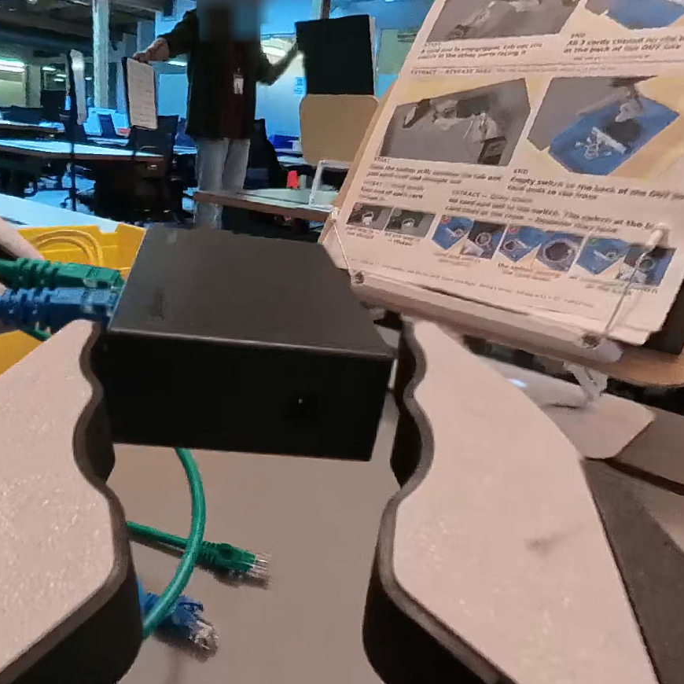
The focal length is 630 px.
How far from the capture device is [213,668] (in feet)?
0.843

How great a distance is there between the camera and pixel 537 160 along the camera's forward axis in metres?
0.524

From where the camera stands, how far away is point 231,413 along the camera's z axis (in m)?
0.119

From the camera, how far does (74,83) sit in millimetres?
3459

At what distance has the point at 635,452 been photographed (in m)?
0.542

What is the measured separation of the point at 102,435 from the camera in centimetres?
9.8

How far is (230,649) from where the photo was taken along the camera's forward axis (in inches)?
10.58

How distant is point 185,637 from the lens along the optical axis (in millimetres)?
269

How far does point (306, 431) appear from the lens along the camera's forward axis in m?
0.124
